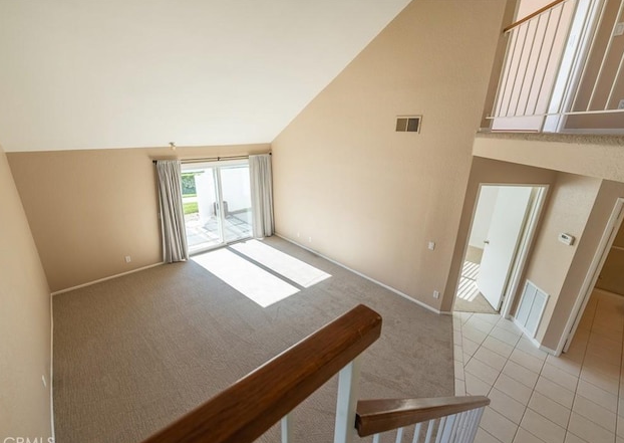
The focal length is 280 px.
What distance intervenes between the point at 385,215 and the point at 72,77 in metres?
4.26

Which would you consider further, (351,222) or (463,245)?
(351,222)

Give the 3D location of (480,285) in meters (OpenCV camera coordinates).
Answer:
(2.98, 1.14, 4.93)

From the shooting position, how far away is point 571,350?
11.8ft

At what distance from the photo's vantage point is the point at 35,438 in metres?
1.97

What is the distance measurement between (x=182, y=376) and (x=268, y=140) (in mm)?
4879

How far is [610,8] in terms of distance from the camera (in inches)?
116

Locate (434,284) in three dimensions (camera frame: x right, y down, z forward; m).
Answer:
(1.86, 0.96, 4.19)

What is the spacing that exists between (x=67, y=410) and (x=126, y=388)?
1.62 ft

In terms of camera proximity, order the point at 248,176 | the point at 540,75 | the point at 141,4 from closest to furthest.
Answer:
the point at 141,4, the point at 540,75, the point at 248,176

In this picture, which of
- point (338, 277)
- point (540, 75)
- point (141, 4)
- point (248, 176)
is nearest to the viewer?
point (141, 4)

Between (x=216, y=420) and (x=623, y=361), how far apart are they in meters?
5.28

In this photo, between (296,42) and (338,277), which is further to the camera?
(338,277)

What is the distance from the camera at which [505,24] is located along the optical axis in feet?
9.86

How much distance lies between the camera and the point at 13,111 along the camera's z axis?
10.1 feet

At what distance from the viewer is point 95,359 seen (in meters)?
3.35

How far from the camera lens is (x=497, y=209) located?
4514 mm

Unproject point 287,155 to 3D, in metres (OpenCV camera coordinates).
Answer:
(-0.54, -1.46, 6.19)

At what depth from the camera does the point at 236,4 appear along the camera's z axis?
2736mm

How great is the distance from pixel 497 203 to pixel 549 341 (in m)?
2.07

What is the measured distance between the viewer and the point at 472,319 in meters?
4.17

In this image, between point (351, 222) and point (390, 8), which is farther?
point (351, 222)

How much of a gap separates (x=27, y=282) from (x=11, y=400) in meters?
1.82
